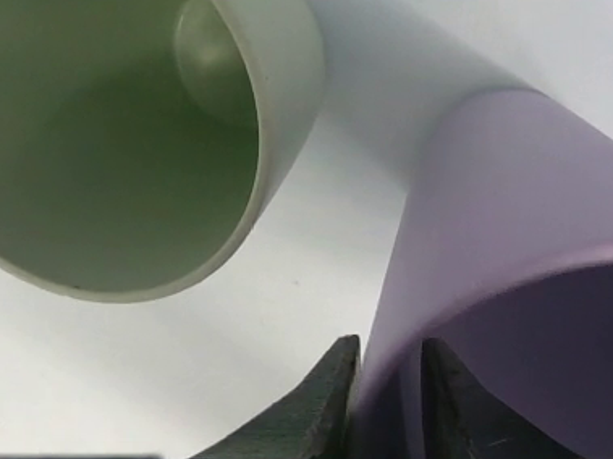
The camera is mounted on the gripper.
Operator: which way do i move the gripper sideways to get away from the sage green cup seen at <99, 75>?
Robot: right
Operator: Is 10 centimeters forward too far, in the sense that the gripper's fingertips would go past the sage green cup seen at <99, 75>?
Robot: yes
